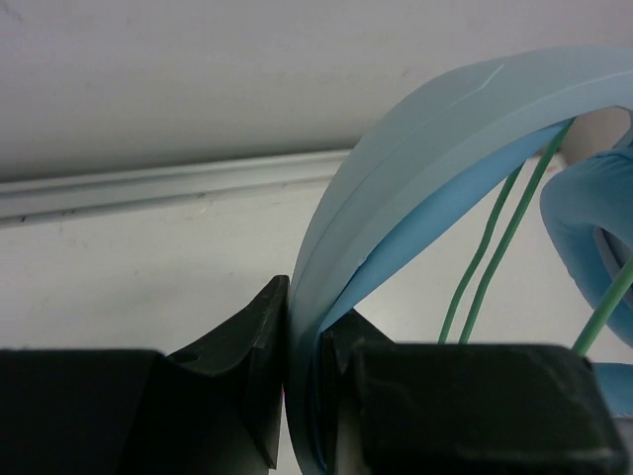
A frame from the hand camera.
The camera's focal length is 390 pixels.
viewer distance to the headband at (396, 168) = 9.2 cm
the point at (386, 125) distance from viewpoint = 11.2 cm
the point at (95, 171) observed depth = 48.1 cm
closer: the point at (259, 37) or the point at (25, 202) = The point at (259, 37)
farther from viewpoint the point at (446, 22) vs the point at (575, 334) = The point at (575, 334)
